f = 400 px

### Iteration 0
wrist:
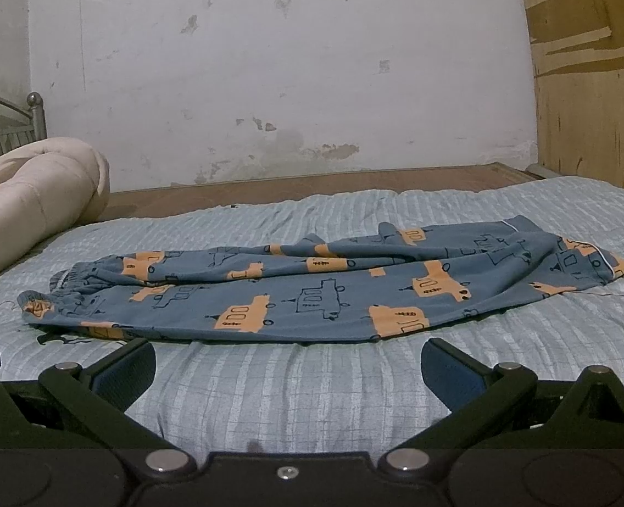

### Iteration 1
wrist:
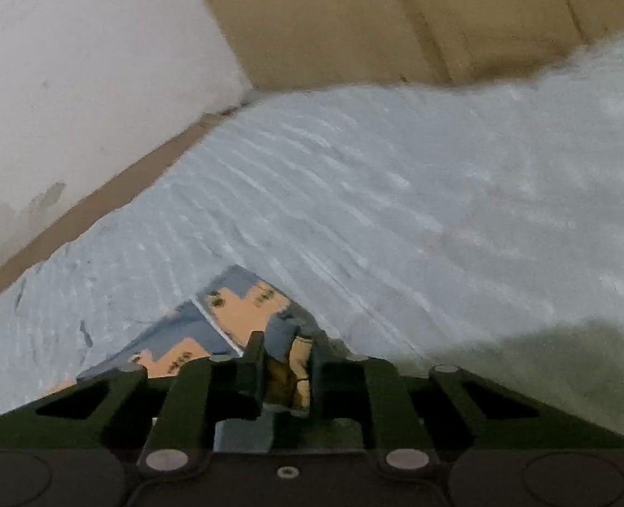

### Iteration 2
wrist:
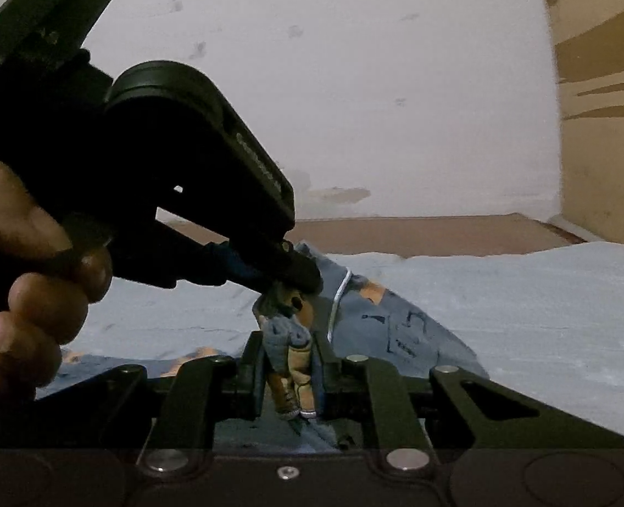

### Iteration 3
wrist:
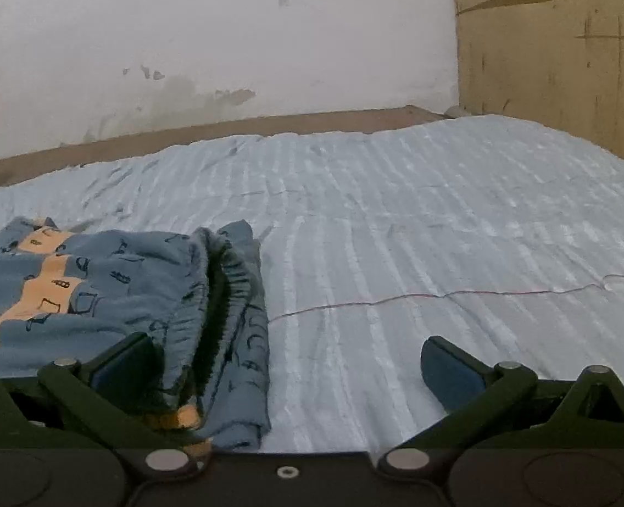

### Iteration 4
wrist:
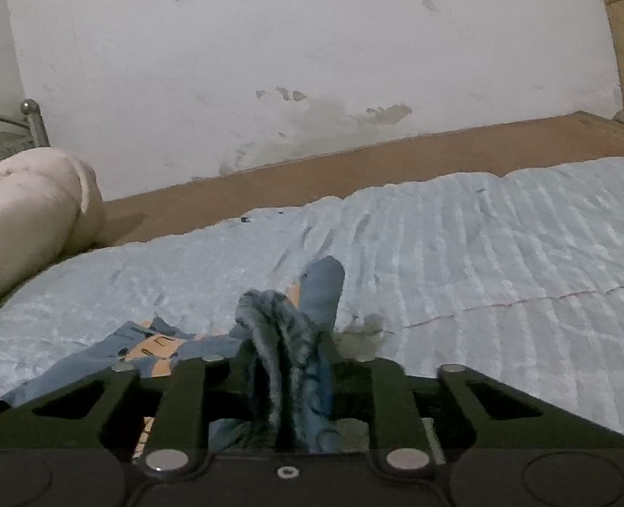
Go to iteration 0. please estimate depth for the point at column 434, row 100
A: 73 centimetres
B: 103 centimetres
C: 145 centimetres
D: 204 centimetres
C
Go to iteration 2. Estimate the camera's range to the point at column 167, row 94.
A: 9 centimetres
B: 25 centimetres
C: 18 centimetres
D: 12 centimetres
D
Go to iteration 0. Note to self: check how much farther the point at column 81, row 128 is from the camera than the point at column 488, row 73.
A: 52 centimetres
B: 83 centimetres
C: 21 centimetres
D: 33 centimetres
D
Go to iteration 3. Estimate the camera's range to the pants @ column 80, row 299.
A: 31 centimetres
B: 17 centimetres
B
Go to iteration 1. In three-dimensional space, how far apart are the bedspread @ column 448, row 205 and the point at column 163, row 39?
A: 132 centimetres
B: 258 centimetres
A
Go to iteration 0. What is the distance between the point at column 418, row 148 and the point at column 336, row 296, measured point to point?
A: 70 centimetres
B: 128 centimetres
B
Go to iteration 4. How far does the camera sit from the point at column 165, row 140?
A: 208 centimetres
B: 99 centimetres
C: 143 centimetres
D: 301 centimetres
C
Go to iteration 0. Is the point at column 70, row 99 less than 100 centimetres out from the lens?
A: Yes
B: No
B
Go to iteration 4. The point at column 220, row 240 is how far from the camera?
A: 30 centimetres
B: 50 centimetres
B
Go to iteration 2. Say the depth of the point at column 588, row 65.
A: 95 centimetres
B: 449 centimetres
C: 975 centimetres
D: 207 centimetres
A
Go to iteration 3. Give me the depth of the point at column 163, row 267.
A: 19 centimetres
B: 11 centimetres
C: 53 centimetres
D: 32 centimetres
A
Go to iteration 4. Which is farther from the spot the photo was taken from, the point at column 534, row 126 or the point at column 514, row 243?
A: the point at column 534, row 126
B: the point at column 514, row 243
A
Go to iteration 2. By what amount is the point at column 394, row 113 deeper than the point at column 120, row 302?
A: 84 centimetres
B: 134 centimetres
A
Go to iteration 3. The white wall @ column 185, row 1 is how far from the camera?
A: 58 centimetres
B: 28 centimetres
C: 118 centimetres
C
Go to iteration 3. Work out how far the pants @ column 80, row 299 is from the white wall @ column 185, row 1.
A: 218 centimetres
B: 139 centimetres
B
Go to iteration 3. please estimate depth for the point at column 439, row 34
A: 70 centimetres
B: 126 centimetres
B
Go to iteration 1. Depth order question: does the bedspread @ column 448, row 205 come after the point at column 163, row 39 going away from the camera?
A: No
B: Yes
A
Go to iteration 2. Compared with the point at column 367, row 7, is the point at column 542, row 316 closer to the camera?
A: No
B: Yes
B
